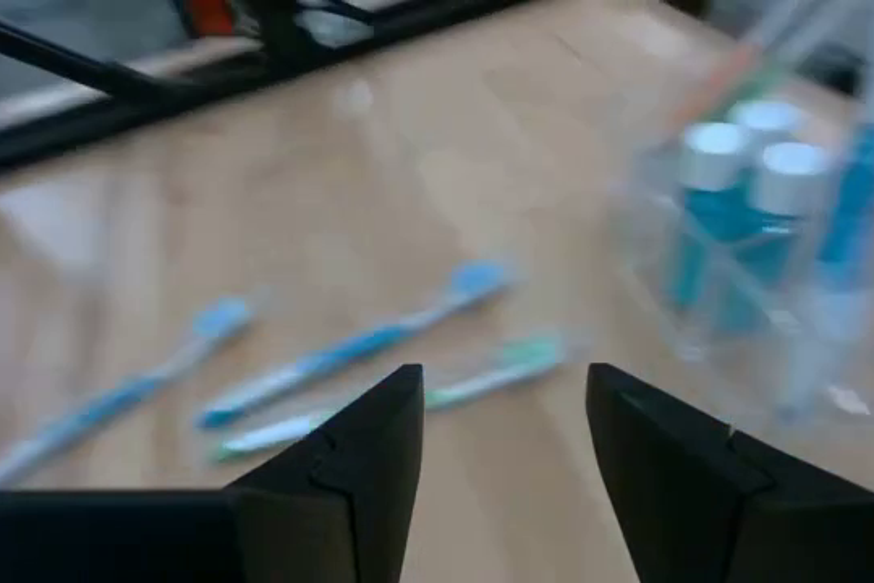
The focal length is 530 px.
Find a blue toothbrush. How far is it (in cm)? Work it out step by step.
Pixel: (481, 277)
Opposite edges: (199, 423), (502, 267)
Size in pixels = √((502 − 199)² + (423 − 267)²) = 341 px
Physical size ≈ 18.6 cm
Distance = focal length × physical size / size in pixels = 530 × 18.6 / 341 = 28.9 cm
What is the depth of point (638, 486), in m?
0.082
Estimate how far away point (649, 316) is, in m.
0.277
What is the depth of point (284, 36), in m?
0.512
